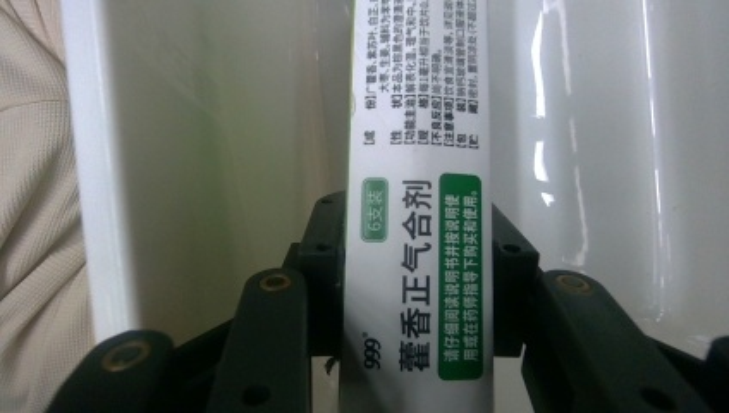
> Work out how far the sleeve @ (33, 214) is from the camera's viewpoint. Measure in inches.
9.4 in.
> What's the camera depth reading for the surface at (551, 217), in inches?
7.1 in.
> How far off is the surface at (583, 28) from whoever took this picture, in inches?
6.9 in.
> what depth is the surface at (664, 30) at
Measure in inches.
6.7 in.
